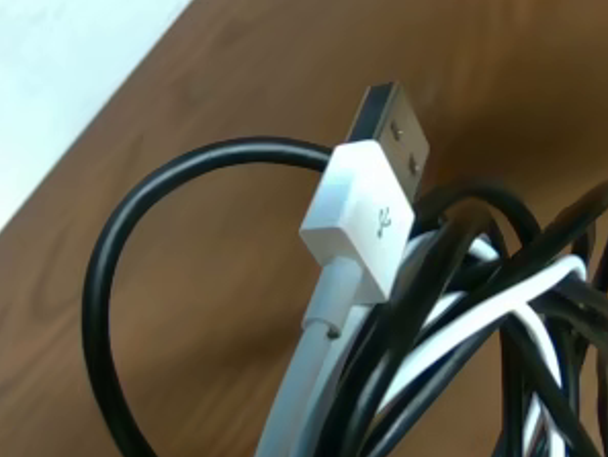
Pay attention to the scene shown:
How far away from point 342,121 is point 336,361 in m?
0.500

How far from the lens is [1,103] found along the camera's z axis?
0.574 meters

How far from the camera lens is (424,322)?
9.4 cm

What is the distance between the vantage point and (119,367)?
0.489 metres

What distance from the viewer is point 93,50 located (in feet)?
2.108

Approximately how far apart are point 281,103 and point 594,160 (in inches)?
10.49

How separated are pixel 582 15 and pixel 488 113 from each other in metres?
0.129

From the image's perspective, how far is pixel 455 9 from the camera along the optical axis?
0.622 meters

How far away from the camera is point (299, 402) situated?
8.3 cm

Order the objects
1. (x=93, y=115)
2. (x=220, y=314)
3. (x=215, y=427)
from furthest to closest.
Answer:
1. (x=93, y=115)
2. (x=220, y=314)
3. (x=215, y=427)

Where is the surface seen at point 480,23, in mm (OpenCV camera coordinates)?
(154, -179, 603)

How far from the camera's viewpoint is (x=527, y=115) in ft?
1.740

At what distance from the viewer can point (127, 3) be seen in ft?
2.171

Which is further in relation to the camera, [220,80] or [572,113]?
[220,80]

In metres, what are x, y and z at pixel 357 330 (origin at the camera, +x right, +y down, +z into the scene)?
(0.007, 0.014, 0.091)

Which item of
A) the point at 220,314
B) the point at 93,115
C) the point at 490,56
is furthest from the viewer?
the point at 93,115

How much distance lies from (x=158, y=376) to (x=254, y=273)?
105 millimetres

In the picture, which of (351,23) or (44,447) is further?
(351,23)

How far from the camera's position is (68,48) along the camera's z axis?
2.025 ft

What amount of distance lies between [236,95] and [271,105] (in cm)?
4.1

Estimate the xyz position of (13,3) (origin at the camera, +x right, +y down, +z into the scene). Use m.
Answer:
(-0.244, -0.188, 0.561)

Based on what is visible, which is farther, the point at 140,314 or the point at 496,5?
the point at 496,5

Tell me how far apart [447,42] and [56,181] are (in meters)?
0.380
